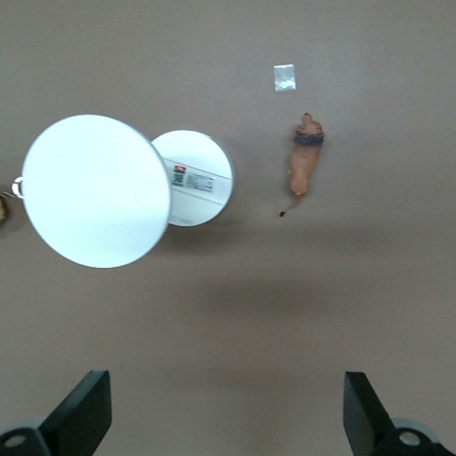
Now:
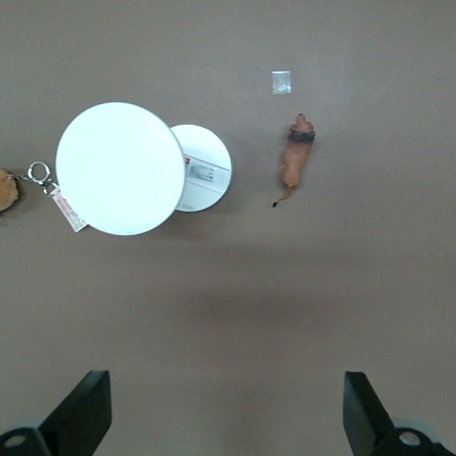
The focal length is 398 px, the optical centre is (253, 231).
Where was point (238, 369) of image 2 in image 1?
[249, 392]
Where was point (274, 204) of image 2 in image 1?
[281, 214]
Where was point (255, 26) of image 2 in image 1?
[252, 15]
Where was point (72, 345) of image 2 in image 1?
[70, 370]
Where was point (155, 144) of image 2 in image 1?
[136, 162]
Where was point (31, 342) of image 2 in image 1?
[28, 367]
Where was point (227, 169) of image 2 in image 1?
[227, 177]
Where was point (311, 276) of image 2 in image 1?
[325, 290]
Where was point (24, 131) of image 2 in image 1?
[6, 144]
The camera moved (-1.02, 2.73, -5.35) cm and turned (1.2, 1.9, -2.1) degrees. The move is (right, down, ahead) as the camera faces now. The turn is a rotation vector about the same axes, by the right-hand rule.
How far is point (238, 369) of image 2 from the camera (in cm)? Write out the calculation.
Match in image 1: (249, 392)
Lens distortion: small
Corrected for the turn = (249, 392) rotated by (-1.2, -1.9, 2.1) degrees = (230, 401)
Shift in y = 401 - 369 = 32 px
Pixels from centre = 401 - 231 = 170 px
Depth = (focal length · move down - pixels from centre · move ahead) / shift = (398 · 2.73 - 170 · (-5.35)) / 32 = (1086.54 - (-909.5)) / 32 = 1996.04 / 32 = 62.4 cm
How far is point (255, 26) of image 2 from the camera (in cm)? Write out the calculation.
Match in image 1: (252, 15)
Lens distortion: small
Corrected for the turn = (252, 15) rotated by (-1.2, -1.9, 2.1) degrees = (247, 25)
Shift in x = 247 - 255 = -8 px, too small to triangulate
Estimated depth ≈ 53.0 cm
